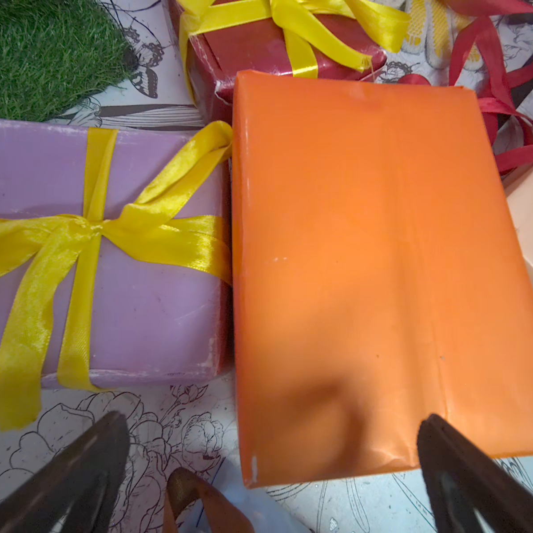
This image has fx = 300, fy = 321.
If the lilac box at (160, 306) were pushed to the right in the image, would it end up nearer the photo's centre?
Yes.
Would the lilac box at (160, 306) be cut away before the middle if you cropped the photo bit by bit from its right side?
No.
